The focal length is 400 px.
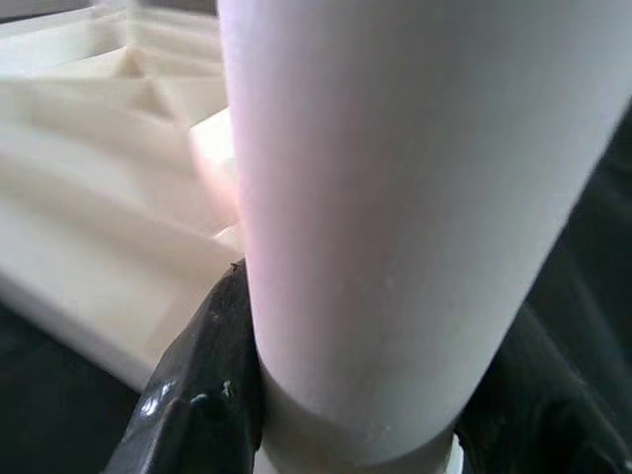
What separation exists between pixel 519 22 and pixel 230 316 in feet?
0.175

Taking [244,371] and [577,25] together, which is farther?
[244,371]

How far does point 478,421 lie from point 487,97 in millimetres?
48

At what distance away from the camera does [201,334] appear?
0.198ft

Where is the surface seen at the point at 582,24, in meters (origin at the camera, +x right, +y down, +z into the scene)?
(0.025, -0.019, 0.037)

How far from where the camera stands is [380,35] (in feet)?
0.124

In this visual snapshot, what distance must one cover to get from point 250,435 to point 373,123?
0.049 meters

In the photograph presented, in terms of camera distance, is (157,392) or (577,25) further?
(157,392)

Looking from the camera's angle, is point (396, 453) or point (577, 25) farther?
point (396, 453)

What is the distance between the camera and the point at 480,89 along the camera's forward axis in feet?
0.129

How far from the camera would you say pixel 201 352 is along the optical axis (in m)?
0.059

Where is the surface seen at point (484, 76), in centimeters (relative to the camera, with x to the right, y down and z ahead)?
(1.6, -1.5, 3.9)

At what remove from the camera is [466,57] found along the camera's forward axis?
3.8 cm

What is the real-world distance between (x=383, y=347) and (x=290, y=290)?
0.046 feet

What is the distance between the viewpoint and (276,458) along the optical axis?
7.1 cm

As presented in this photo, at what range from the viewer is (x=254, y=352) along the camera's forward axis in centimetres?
6.3

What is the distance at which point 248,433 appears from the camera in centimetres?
6.0

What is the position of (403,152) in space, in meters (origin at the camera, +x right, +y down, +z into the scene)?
(0.009, -0.009, 0.043)

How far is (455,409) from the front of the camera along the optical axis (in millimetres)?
60
